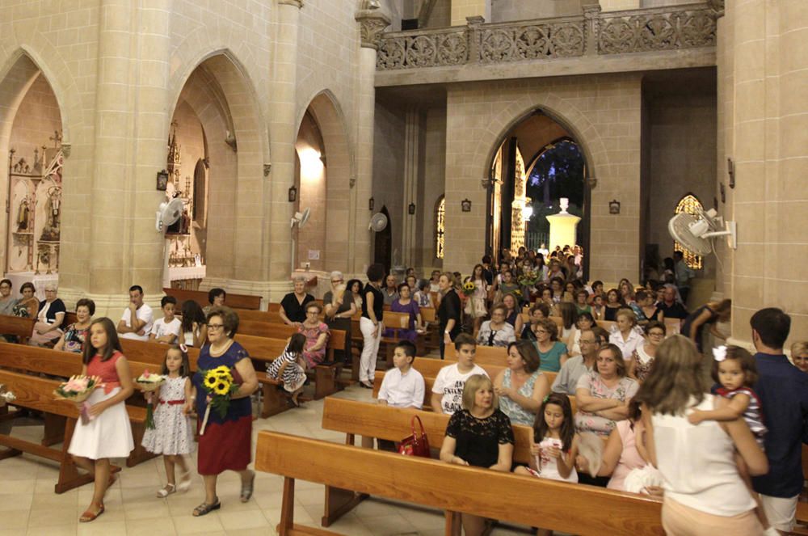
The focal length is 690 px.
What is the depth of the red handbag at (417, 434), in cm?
517.2
